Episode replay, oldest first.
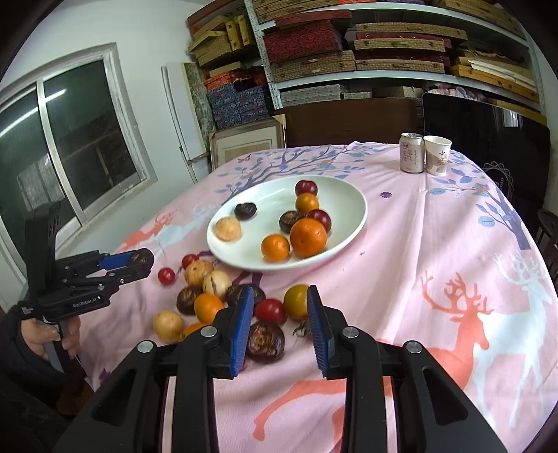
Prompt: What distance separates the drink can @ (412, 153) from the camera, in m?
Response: In this image, the depth of the drink can @ (412, 153) is roughly 0.398 metres.

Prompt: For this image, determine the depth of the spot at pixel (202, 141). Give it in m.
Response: The spot at pixel (202, 141) sits 1.524 metres from the camera.

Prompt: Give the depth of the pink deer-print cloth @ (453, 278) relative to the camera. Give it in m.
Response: From where the picture was taken, the pink deer-print cloth @ (453, 278) is about 0.190 metres away.

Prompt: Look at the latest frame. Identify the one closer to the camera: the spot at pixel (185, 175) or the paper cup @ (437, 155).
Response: Between the spot at pixel (185, 175) and the paper cup @ (437, 155), the one that comes first in depth is the paper cup @ (437, 155).

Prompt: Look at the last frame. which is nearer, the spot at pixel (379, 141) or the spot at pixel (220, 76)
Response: Looking at the spot at pixel (379, 141) and the spot at pixel (220, 76), what sits nearer the lens is the spot at pixel (379, 141).

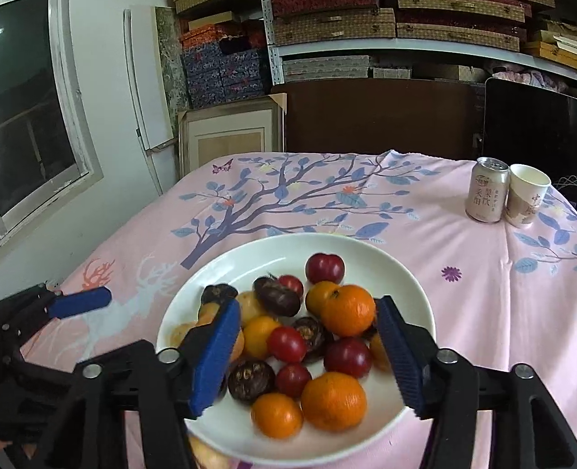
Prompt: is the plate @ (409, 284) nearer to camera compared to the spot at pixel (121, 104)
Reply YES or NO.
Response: YES

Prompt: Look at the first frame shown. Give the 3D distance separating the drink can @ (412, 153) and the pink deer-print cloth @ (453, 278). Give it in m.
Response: The Euclidean distance from the drink can @ (412, 153) to the pink deer-print cloth @ (453, 278) measures 0.333 metres.

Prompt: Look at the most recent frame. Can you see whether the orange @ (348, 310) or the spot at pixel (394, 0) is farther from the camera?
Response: Ranking the orange @ (348, 310) and the spot at pixel (394, 0) by depth, the farther comes out as the spot at pixel (394, 0).

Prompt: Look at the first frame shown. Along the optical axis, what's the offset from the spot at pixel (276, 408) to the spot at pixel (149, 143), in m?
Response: From the viewpoint, the spot at pixel (149, 143) is farther than the spot at pixel (276, 408) by approximately 1.028 metres.

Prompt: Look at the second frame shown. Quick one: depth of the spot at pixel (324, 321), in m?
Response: The camera depth at the spot at pixel (324, 321) is 0.219 metres.

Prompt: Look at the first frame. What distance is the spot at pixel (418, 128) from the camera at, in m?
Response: The image puts the spot at pixel (418, 128) at a depth of 0.902 metres.

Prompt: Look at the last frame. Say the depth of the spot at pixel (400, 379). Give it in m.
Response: Looking through the camera, the spot at pixel (400, 379) is about 0.082 metres away.

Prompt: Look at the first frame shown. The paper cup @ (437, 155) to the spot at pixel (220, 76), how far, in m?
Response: The distance separating the paper cup @ (437, 155) and the spot at pixel (220, 76) is roughly 1.645 metres.

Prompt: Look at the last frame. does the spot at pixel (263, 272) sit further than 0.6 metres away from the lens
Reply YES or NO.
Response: NO

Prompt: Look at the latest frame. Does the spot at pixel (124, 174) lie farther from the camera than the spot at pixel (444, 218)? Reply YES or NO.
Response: YES

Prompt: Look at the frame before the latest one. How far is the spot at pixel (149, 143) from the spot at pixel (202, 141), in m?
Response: Straight-line distance, the spot at pixel (149, 143) to the spot at pixel (202, 141): 0.469 metres.

